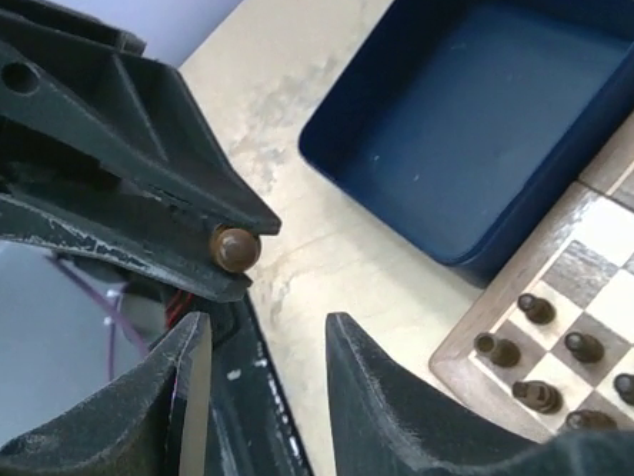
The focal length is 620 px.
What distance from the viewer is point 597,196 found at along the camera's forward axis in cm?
36.4

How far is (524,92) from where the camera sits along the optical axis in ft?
1.454

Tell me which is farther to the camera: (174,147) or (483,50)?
(483,50)

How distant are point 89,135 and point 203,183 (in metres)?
0.034

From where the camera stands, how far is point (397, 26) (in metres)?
0.483

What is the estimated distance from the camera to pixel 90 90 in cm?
19.8

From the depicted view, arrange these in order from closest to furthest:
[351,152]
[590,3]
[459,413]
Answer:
[459,413], [590,3], [351,152]

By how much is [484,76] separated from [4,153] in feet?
1.210

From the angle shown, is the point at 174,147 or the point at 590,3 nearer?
the point at 174,147

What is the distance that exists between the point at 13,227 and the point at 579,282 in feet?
0.970

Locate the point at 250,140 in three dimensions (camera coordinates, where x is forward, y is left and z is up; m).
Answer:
(0.606, 0.066, 0.094)

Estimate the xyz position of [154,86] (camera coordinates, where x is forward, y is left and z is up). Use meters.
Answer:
(0.213, 0.056, 0.052)

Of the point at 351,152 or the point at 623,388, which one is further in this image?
the point at 351,152

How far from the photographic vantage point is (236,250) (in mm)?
171

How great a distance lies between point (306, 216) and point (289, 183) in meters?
0.043

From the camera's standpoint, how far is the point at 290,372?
1.585 feet

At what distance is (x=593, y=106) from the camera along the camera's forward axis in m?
0.353

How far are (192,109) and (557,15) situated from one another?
1.083 ft

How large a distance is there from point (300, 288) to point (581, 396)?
9.24 inches

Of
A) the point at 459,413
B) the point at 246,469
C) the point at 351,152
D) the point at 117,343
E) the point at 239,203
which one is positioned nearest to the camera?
the point at 459,413

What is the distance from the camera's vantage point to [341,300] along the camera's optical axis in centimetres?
47.7

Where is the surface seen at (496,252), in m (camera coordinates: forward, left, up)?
(0.372, -0.104, -0.009)

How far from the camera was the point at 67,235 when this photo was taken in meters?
0.176
